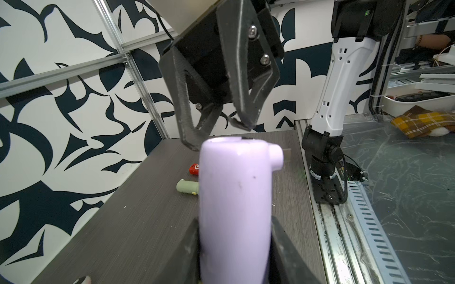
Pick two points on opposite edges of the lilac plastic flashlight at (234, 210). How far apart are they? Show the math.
Real span ≈ 3.2 cm
Endpoints: (199, 210), (271, 210)
Span in the image = 271 − 199 = 72 px
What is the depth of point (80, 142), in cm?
57.1
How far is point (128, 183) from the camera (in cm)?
66.5
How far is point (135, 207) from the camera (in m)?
0.546
